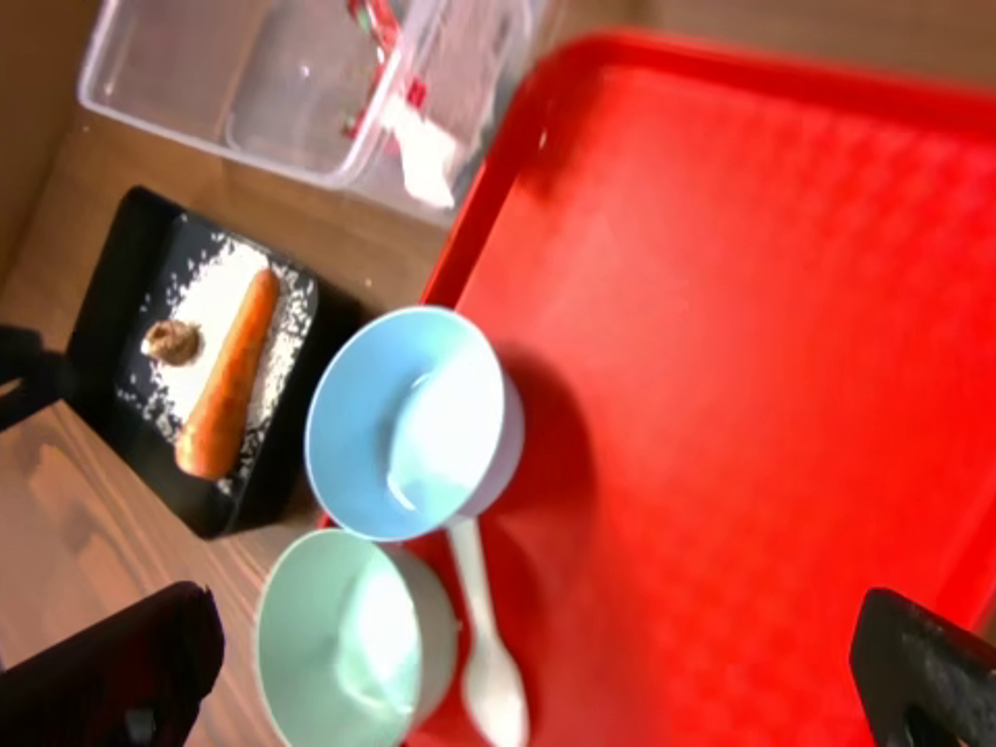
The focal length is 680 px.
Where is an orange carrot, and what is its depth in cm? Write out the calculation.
Location: (216, 424)
Opposite edges: (198, 476), (267, 270)
Apparent size = √((267 − 198)² + (476 − 270)²) = 217 px
Actual size ≈ 14.6 cm
Depth = focal length × actual size ÷ apparent size = 680 × 14.6 ÷ 217 = 45.8 cm
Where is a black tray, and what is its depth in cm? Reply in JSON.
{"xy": [160, 237], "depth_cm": 56.4}
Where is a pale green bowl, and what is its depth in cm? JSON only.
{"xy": [355, 619], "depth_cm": 39.4}
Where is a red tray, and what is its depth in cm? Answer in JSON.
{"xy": [812, 277], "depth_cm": 29.4}
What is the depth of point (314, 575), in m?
0.382
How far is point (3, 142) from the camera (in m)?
0.691
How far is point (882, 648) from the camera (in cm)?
8.7
